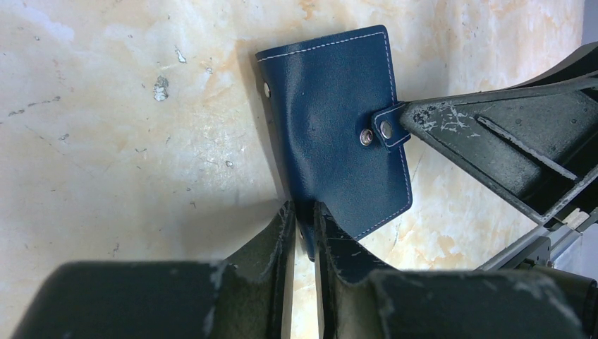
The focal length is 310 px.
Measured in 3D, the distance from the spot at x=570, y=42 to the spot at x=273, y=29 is 48.3cm.
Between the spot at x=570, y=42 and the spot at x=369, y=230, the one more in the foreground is the spot at x=369, y=230.
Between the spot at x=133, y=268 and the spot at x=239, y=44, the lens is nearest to the spot at x=133, y=268.
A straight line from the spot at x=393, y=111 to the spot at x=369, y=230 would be 6.5cm long.
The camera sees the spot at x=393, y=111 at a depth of 15.9cm.
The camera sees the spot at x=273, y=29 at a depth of 14.1cm.
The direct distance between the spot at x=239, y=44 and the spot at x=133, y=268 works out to 11.8cm.
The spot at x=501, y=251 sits 33.0cm from the camera.
